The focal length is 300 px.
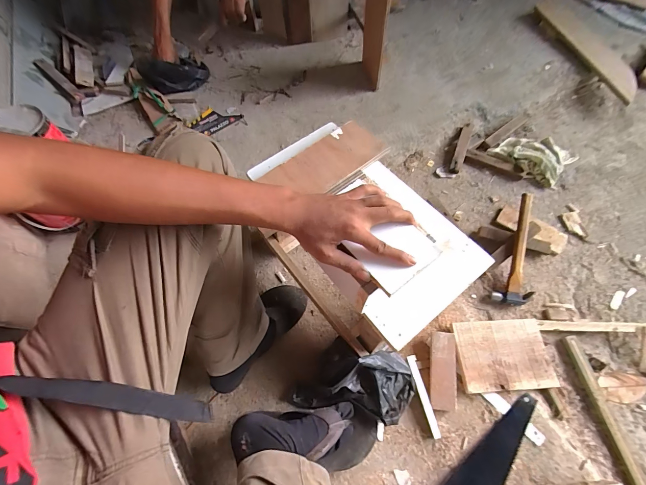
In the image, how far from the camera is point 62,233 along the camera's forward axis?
817 mm

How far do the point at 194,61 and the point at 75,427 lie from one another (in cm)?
119.0

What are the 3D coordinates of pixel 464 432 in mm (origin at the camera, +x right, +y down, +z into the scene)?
(286, 384, 600)

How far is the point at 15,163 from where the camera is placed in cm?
23.8

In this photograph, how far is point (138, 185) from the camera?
0.939ft

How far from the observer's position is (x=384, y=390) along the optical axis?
0.592 m

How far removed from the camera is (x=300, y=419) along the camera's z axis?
55.8cm

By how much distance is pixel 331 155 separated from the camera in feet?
1.908

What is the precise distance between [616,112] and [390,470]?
131.2 cm

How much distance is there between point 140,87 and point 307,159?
0.835 meters

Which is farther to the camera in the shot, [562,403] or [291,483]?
[562,403]

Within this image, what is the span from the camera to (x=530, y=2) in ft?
4.082

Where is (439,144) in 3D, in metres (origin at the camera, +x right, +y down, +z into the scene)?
(0.369, -0.312, 0.941)

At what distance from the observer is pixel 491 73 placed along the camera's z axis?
107.7cm

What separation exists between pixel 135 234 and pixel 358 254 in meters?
0.269

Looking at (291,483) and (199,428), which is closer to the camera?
(291,483)

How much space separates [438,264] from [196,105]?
38.49 inches

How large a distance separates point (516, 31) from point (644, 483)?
1.421 meters

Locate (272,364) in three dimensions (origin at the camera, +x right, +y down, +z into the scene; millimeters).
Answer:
(-113, 275, 666)

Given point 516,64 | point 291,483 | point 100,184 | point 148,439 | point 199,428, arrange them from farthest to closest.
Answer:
point 516,64
point 199,428
point 291,483
point 148,439
point 100,184

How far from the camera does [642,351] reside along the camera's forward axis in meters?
0.663

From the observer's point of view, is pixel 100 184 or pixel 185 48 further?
pixel 185 48

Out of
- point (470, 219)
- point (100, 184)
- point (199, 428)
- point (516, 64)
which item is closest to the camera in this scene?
point (100, 184)
